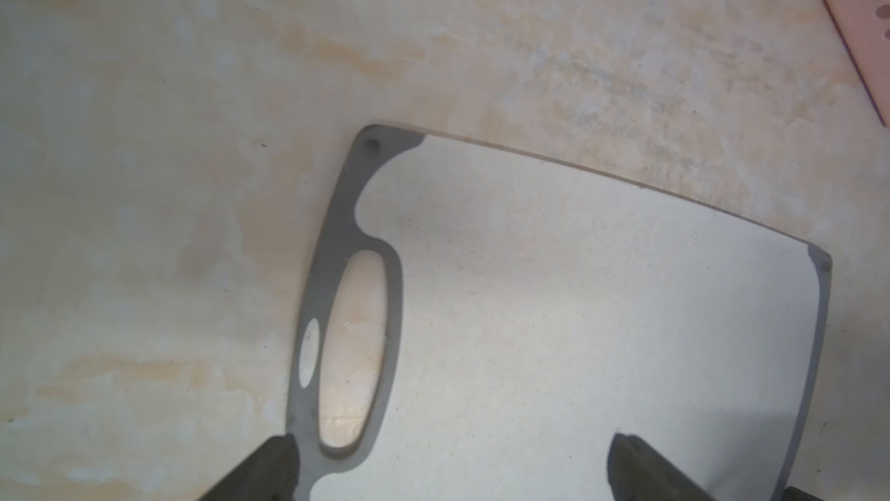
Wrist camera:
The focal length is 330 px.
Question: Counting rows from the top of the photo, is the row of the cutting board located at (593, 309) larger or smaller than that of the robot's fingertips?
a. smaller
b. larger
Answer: a

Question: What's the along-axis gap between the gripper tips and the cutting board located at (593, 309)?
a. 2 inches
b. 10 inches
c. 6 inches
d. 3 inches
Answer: d

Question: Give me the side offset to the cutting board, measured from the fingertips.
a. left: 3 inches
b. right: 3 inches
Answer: b

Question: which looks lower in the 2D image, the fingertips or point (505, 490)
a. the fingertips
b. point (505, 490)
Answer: b

